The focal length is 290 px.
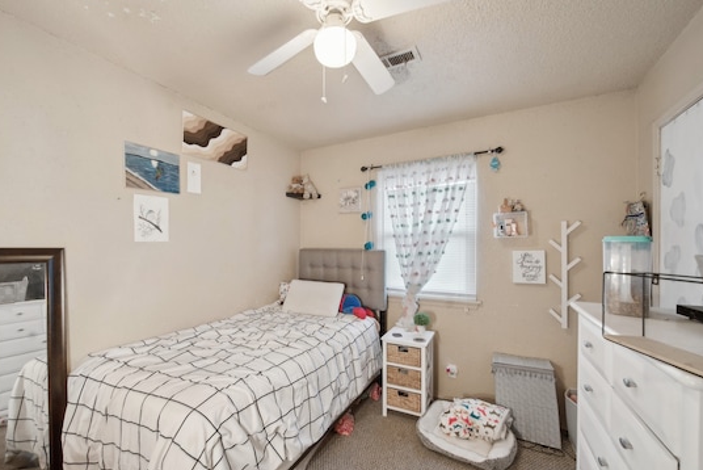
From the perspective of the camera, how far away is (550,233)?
2422 mm

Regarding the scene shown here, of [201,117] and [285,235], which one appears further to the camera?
[285,235]

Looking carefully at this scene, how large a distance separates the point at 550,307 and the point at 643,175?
1.11m

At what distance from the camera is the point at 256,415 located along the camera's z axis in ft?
4.30

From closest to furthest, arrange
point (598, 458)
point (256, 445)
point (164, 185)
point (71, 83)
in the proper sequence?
1. point (598, 458)
2. point (256, 445)
3. point (71, 83)
4. point (164, 185)

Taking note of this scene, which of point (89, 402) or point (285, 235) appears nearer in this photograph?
point (89, 402)

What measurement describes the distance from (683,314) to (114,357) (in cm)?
261

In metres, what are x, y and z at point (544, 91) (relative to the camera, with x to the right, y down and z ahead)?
(1.41, -1.04, 2.26)

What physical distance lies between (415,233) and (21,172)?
269 centimetres

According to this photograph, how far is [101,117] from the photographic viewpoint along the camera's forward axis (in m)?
1.74

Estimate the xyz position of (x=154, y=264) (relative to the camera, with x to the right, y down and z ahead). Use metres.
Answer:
(-1.39, 0.21, 1.98)

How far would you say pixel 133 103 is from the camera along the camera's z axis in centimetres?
190

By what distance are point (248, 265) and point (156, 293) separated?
2.85 ft

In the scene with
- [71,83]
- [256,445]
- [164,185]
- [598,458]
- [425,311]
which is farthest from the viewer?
[425,311]

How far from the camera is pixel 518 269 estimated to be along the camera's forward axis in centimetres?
248

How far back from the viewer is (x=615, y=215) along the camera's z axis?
226cm

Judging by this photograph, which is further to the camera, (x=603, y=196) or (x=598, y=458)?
(x=603, y=196)

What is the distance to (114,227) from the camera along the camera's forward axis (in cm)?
178

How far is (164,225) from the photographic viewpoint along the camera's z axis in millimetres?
2053

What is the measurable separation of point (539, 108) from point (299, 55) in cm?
198

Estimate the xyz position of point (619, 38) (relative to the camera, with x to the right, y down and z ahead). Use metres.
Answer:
(1.44, -1.05, 1.70)

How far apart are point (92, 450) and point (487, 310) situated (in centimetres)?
278

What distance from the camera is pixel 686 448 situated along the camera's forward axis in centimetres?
64
